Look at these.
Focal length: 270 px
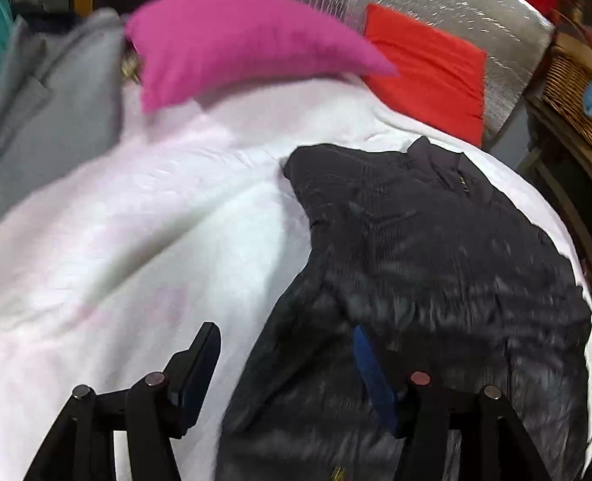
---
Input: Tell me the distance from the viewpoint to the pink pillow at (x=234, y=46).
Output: ~9.8 inches
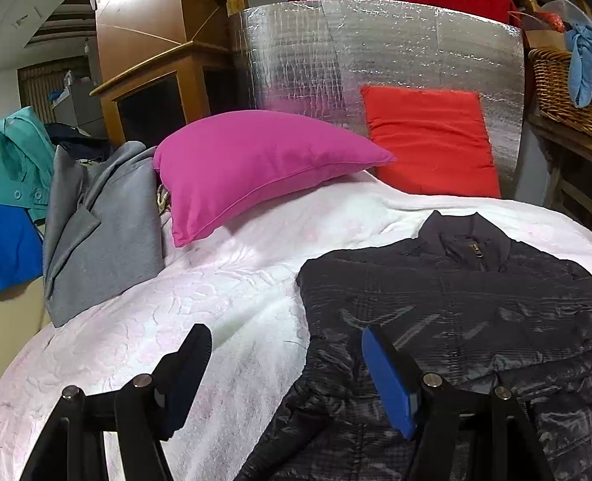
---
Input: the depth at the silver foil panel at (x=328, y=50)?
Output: ~27.2 inches
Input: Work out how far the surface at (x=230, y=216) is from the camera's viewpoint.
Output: ~15.4 inches
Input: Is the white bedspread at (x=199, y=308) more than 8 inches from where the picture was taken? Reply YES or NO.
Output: YES
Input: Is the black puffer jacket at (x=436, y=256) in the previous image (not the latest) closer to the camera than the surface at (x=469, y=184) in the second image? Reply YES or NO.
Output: YES
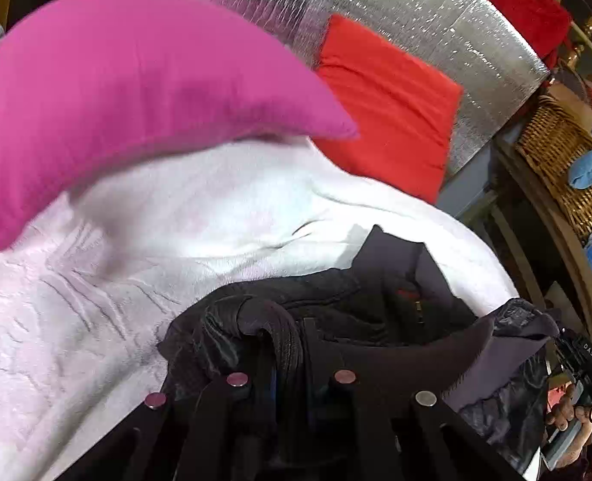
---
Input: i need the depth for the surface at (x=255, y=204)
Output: ~11.2 inches
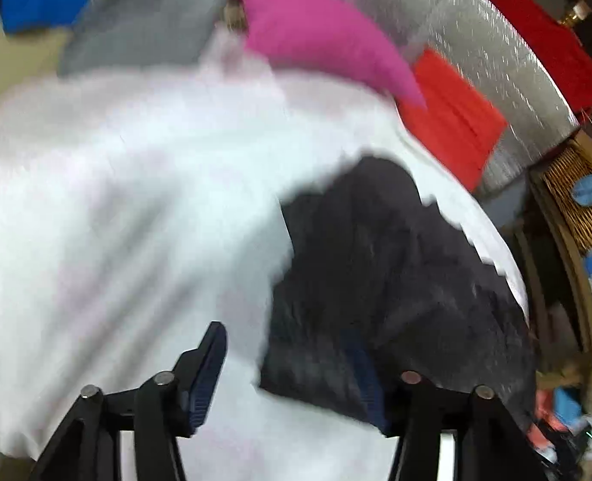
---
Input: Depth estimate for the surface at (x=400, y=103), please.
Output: ~26.0 inches
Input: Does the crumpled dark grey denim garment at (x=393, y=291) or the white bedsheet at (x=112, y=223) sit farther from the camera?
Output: the crumpled dark grey denim garment
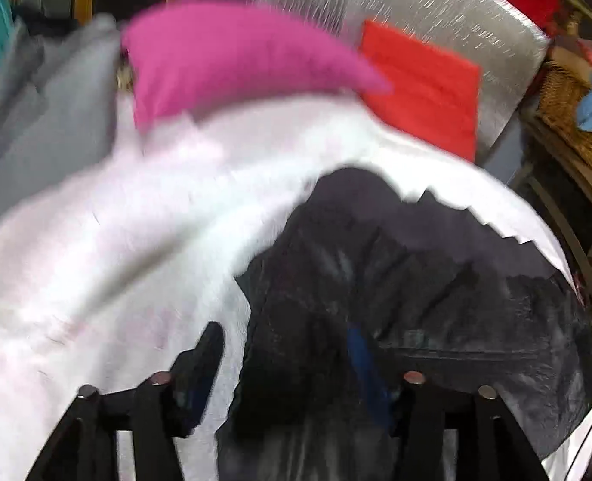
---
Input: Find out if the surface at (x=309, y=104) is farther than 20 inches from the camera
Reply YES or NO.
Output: NO
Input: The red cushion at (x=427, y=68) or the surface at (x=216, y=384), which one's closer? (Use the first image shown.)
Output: the surface at (x=216, y=384)
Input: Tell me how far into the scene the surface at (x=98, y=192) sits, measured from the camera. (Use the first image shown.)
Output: ~10.0 inches
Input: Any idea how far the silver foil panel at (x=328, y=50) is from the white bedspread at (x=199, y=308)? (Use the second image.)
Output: ~32.8 inches
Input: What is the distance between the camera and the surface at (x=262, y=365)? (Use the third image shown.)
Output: ~3.3 inches
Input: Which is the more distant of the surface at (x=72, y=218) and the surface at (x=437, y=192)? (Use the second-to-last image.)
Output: the surface at (x=437, y=192)
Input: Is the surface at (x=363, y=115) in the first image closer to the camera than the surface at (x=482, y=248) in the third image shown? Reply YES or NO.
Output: YES
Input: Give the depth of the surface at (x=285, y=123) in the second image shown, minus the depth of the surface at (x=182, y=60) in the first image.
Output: 7.9 inches
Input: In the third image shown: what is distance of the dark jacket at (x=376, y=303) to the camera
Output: ~10.7 inches
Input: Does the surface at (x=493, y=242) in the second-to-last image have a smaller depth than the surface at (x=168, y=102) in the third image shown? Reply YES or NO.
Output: NO
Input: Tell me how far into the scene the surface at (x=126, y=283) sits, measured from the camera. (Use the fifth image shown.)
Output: ~8.1 inches
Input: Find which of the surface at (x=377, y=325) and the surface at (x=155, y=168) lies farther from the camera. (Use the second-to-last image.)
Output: the surface at (x=155, y=168)
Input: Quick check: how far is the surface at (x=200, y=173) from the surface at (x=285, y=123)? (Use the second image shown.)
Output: ~7.0 inches
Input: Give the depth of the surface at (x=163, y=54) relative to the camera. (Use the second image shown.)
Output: ~22.0 inches
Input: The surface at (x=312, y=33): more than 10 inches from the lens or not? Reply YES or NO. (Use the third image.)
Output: YES
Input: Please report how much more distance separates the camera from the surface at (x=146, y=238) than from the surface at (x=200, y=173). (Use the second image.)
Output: ~3.0 inches
